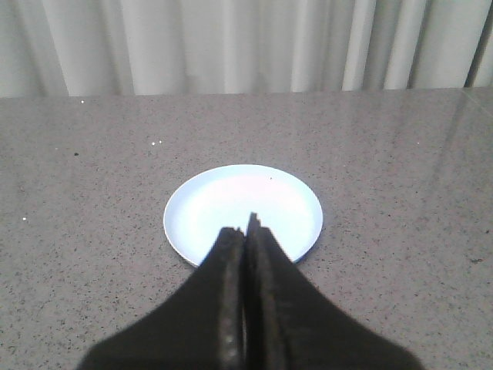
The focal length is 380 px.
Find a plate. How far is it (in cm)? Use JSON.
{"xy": [219, 198], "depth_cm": 48.5}
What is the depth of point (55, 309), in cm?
36.2
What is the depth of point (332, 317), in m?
0.071
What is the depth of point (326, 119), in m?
0.653
